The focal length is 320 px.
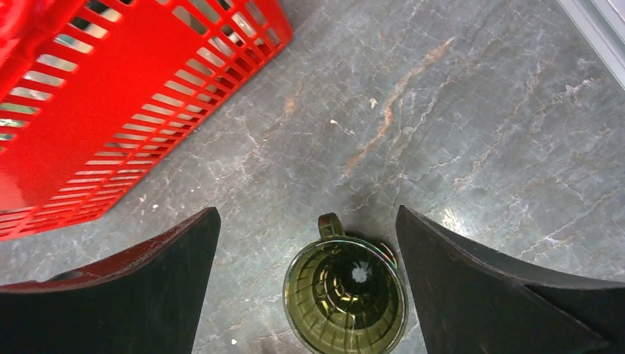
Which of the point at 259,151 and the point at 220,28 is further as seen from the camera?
the point at 259,151

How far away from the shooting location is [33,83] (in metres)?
0.203

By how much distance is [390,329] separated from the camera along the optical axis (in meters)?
0.256

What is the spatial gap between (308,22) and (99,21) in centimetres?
23.1

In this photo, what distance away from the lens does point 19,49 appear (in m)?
0.175

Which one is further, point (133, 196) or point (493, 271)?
point (133, 196)

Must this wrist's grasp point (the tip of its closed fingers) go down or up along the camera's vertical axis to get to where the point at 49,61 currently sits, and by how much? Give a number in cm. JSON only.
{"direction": "up", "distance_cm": 9.0}

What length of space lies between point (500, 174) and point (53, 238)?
2.030ft

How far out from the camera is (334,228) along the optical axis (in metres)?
0.280

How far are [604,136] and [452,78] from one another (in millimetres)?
139

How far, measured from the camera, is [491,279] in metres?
0.072

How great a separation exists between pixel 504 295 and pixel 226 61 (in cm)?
31.7

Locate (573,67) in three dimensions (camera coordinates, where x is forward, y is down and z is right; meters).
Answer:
(0.286, -0.100, 0.238)

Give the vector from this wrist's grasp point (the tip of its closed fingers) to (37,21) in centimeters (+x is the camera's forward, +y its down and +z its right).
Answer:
(1.9, -10.1, -14.4)

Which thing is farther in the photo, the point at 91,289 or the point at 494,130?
the point at 494,130

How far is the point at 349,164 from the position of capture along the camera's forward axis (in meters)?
0.347

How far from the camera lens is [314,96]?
36.3 centimetres

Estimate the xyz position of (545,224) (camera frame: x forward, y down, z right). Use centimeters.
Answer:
(28.8, 4.3, 21.4)

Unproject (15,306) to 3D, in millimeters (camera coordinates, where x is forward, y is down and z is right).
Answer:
(47, 19, -44)

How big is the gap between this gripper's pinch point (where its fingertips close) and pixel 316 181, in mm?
210

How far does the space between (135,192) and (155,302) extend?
0.406m

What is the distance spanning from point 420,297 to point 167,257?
3.54 inches

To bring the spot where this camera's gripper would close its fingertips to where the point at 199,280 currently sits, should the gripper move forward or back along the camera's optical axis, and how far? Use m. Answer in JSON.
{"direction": "back", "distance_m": 0.027}

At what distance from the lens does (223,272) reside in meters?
0.391

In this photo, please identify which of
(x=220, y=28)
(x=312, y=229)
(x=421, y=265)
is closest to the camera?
(x=421, y=265)

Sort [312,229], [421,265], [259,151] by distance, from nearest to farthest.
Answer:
[421,265] < [312,229] < [259,151]

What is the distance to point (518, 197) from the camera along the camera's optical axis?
0.968 ft
